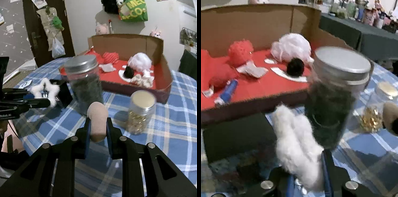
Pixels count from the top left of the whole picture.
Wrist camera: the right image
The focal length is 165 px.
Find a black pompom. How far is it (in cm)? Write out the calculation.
Location: (295, 66)
Opposite edges: (294, 77), (296, 57)
Span in the image = √((296 - 294)² + (77 - 57)²) = 20 px
Real span ≈ 4.2 cm
Depth = focal length × real span / span in the image = 165 × 4.2 / 20 = 34.6 cm
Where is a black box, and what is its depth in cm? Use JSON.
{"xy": [238, 138], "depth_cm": 13.4}
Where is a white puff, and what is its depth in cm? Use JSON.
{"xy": [292, 47], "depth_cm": 37.0}
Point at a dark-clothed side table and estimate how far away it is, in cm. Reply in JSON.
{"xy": [375, 39], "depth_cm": 90.8}
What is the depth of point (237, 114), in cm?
22.5
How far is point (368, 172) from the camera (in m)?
0.202
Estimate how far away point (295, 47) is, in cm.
37.1
